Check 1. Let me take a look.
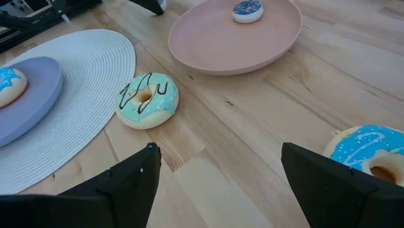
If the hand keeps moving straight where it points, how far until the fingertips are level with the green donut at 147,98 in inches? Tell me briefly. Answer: Roughly 6.1 inches.
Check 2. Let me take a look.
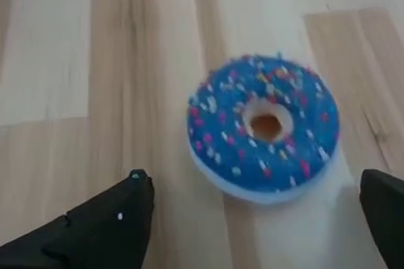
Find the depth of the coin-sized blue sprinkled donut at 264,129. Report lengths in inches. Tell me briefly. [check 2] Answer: 4.0 inches, roughly.
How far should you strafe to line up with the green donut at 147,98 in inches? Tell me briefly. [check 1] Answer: Looks like 3.2 inches to the left.
